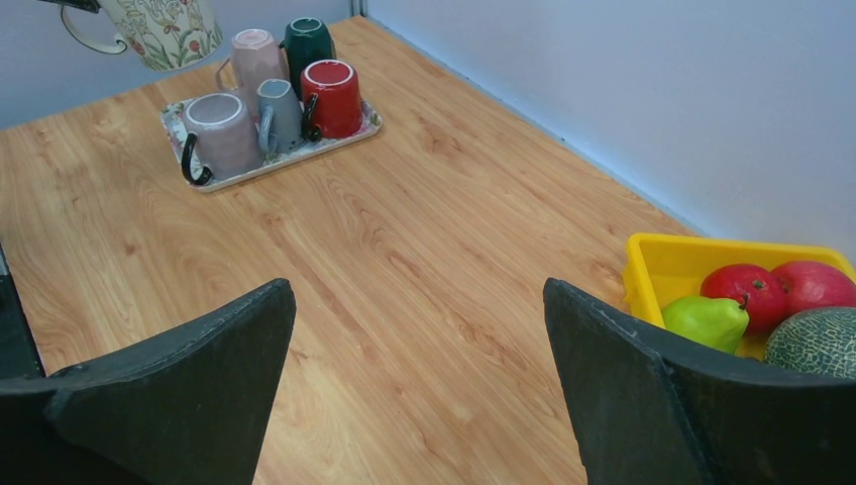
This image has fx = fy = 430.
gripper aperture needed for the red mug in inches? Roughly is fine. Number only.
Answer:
3
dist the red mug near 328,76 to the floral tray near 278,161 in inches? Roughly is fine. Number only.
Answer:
6
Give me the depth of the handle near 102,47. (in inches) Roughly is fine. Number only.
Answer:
20
